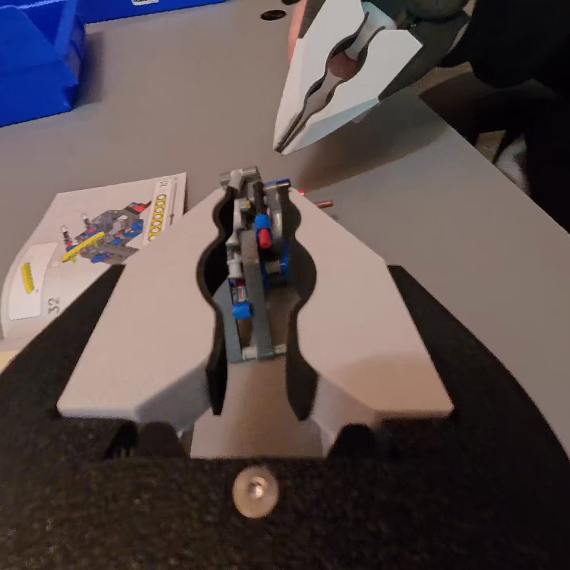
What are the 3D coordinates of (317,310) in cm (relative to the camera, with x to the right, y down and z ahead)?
(0.7, 0.4, 8.6)

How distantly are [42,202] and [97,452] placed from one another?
0.948ft

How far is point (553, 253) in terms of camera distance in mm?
230

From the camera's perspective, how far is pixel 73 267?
221mm

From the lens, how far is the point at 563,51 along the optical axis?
284 millimetres

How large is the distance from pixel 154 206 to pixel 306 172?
11.6 cm

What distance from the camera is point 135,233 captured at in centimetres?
24.2

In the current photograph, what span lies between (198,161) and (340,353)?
261 millimetres

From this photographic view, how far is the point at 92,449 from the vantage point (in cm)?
6.0

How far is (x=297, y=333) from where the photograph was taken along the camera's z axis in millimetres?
81

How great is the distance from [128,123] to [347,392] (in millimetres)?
355

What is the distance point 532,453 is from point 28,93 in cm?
44.0

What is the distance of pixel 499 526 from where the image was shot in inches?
2.13

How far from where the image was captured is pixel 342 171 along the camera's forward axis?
0.279m

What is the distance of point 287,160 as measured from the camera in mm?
290

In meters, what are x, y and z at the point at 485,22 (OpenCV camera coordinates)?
(0.153, -0.203, 0.274)

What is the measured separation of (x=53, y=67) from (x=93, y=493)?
0.393m

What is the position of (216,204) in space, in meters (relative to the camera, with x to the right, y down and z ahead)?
(-0.023, -0.027, 0.117)
